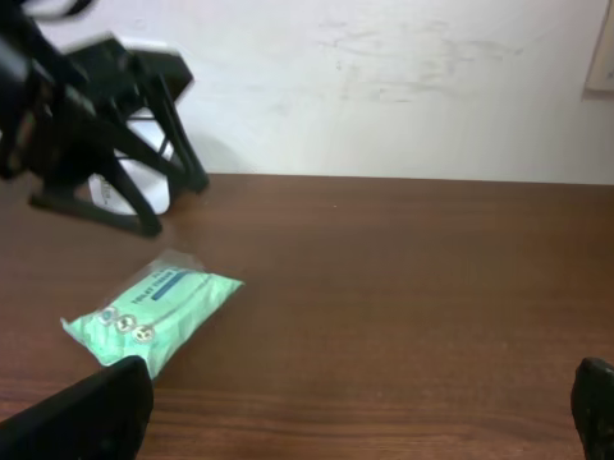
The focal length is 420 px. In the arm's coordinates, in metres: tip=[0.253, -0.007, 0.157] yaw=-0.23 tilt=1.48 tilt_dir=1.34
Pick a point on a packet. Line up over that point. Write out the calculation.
Packet: pixel (152, 307)
Spot straight below the gripper: below the image
Gap right in the image ≈ -0.146 m
Gap up in the image ≈ 0.167 m
Image right, in the arm's axes = (cos(yaw), sin(yaw)) = (cos(-0.23), sin(-0.23)) = (0.974, -0.228)
Image up, in the arm's axes = (-sin(yaw), cos(yaw)) = (0.228, 0.974)
Move = gap right * image right + gap up * image up = -0.146 * (0.974, -0.228) + 0.167 * (0.228, 0.974) = (-0.104, 0.196) m
New position = tip + move = (0.253, -0.007) + (-0.104, 0.196) = (0.149, 0.189) m
Length of the move = sqrt((-0.104)^2 + 0.196^2) = 0.222 m
Lined up to begin with (within 0.02 m)? 0.222 >= 0.02, so no
